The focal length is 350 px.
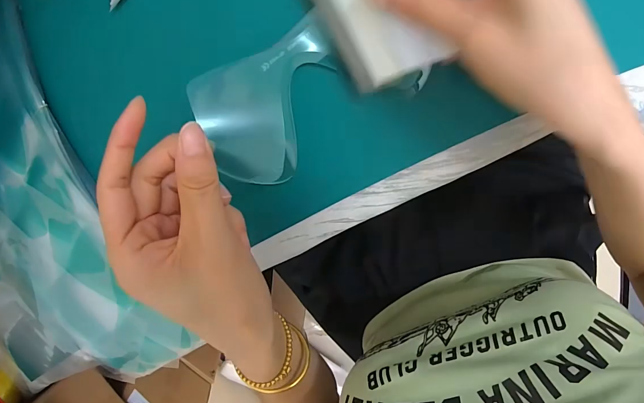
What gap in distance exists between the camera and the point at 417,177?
21.5 cm

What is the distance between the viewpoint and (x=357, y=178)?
0.22 metres

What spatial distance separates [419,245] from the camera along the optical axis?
0.32m

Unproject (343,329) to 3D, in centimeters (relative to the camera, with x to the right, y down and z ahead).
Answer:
(2.0, 14.7, 39.1)

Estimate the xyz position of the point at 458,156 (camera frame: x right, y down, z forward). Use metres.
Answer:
(0.084, -0.029, 0.208)

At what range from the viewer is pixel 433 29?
0.13 meters

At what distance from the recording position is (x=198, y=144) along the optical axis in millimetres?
152

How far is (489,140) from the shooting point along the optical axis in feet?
0.66

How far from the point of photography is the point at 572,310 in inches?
6.09

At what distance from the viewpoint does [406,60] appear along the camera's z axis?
156 millimetres

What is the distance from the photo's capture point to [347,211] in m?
0.23
